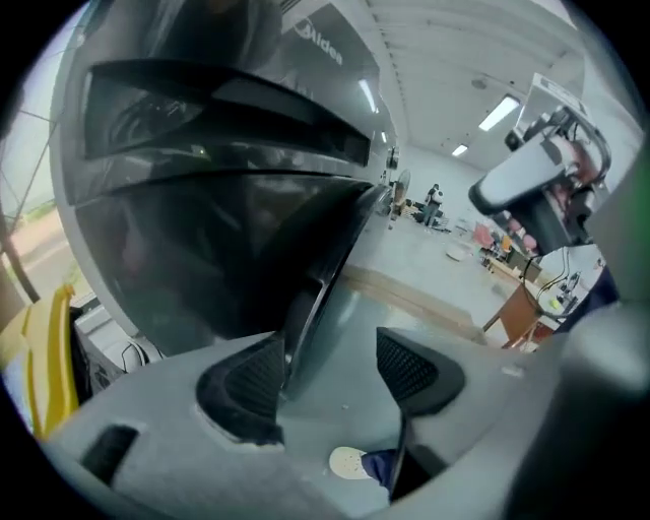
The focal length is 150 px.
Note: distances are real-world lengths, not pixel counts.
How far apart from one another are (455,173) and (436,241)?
282.6 cm

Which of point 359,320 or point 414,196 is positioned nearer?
point 359,320

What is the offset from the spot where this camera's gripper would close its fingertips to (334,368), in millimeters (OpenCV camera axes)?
(15, 453, 496)

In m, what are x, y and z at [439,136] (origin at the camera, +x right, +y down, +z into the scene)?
(3.065, -3.374, 3.059)

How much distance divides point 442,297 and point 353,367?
1635 mm

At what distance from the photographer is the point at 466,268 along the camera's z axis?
2391 mm

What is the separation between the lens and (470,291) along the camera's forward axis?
1.786 m

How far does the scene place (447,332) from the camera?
3.089 feet

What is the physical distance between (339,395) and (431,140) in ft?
19.864

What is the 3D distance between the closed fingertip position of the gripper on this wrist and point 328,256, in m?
0.061

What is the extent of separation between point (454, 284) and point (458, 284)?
0.100m

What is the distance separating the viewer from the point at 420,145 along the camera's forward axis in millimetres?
4048

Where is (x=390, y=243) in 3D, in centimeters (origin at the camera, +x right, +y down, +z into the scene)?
(111.9, -25.2, 269.8)

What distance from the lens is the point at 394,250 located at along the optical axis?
97.57 inches

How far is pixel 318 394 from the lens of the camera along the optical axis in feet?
1.627

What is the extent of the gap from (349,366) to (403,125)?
17.042 feet

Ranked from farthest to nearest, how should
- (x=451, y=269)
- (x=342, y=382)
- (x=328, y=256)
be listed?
(x=451, y=269)
(x=342, y=382)
(x=328, y=256)

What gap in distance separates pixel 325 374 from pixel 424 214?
18.252 feet

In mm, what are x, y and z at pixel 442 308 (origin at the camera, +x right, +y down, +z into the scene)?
(1091, 499, 1247)

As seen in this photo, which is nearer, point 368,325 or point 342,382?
point 342,382

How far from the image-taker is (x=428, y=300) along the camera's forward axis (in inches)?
51.68

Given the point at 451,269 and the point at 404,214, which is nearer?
the point at 451,269

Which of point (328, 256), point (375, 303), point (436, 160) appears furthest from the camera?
point (436, 160)

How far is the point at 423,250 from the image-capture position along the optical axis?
8.952 ft

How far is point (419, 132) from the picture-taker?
11.161 ft

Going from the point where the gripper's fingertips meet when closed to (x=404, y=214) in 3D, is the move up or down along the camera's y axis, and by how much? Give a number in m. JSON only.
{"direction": "up", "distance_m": 1.546}
